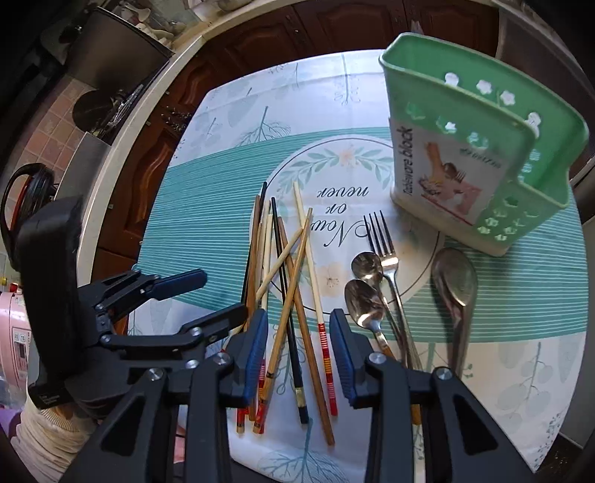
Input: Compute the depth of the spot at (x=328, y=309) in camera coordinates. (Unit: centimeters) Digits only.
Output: 19.7
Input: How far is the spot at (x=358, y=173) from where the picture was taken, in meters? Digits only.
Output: 0.219
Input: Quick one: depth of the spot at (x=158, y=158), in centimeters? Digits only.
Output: 46.8
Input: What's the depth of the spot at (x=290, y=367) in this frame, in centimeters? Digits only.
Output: 19.5
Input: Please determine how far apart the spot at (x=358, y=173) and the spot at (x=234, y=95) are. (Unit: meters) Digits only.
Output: 0.330
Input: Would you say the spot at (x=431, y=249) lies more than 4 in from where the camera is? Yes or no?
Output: yes
